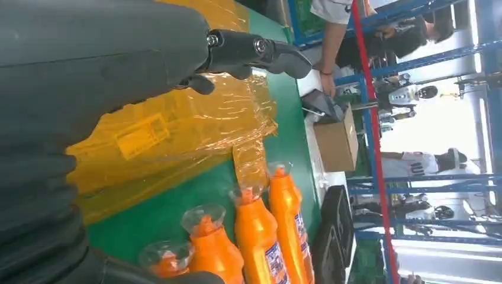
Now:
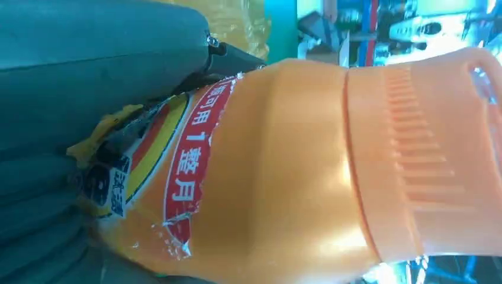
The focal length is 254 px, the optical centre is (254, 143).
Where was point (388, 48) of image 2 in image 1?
[391, 114]
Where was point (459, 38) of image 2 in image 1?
[457, 98]
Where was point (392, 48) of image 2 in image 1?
[395, 113]
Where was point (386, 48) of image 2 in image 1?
[389, 113]
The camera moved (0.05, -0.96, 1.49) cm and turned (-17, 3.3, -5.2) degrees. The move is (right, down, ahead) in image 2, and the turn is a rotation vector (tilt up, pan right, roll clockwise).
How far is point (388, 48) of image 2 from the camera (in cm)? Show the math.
In image 1: (391, 114)
Lens distortion: small
Without the rotation = (391, 114) rotated by (17, -3.3, 5.2) degrees = (387, 48)
Shift in x = 387 - 388 = -1 px, too small to triangulate
Estimated depth ≈ 333.6 cm
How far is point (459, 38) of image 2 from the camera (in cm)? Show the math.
In image 1: (457, 98)
Lens distortion: small
Without the rotation = (457, 98) rotated by (17, -3.3, 5.2) degrees = (457, 37)
Shift in x = 457 - 459 = -2 px, too small to triangulate
Estimated depth ≈ 300.5 cm
